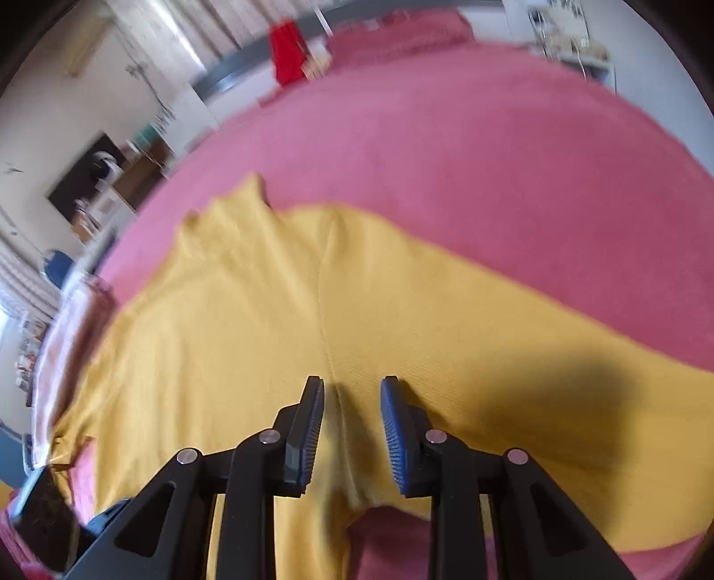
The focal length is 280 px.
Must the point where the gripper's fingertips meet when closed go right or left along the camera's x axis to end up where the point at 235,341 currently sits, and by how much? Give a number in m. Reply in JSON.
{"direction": "left", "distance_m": 0.077}

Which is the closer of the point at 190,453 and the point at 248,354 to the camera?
the point at 190,453

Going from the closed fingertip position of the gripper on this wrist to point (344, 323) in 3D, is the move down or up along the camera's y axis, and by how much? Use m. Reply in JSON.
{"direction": "up", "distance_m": 0.031}

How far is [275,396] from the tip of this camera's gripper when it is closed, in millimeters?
44

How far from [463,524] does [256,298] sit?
16.7 cm

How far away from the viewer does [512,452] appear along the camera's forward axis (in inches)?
2.60

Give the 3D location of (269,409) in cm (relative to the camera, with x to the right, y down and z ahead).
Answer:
(-4.4, 5.2, 13.6)

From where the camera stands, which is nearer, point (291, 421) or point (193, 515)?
point (193, 515)

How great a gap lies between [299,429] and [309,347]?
0.066 m

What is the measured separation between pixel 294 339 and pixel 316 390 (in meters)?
0.049

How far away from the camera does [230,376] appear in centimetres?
15.6

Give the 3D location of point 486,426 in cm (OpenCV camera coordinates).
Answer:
(5.5, 4.7, 9.7)

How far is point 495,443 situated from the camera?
0.094m

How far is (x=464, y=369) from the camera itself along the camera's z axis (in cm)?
10.7

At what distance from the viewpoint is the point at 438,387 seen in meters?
0.109

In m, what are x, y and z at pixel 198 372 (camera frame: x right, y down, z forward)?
(-0.107, 0.042, 0.167)

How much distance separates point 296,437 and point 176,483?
0.040 m

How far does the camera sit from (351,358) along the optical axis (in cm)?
12.9

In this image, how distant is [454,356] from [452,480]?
6.1 centimetres

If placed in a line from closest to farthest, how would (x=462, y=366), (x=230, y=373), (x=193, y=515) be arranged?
(x=193, y=515) → (x=462, y=366) → (x=230, y=373)

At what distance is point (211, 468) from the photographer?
0.065 metres

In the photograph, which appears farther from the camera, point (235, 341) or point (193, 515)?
point (235, 341)

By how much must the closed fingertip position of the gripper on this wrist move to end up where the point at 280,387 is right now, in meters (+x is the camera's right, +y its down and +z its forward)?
(-0.040, 0.003, 0.011)

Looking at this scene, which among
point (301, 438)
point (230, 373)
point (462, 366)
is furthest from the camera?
point (230, 373)

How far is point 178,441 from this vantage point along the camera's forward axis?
14.4cm

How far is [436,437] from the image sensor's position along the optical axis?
75mm

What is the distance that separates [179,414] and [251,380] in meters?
0.068
